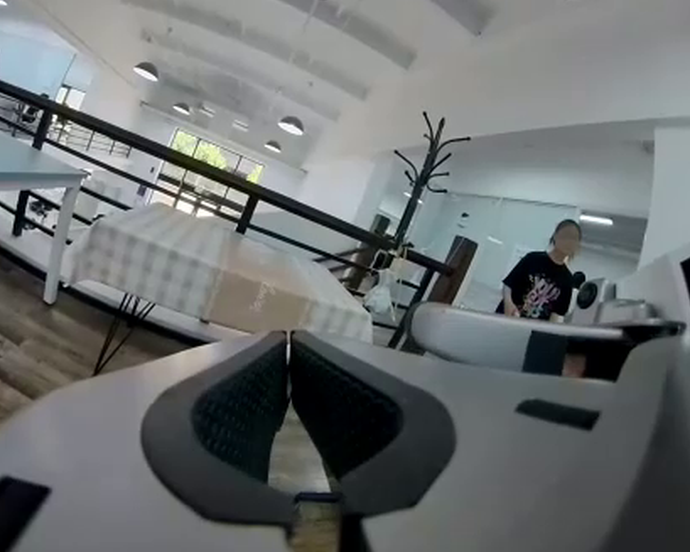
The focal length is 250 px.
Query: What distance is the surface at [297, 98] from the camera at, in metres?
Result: 4.663
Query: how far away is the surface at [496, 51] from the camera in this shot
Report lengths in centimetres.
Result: 183.3
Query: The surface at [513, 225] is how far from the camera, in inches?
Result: 139.4
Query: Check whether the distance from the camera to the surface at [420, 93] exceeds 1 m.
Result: yes
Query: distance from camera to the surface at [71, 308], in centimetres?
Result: 89.3
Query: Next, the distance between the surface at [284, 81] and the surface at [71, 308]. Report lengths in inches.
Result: 207.2
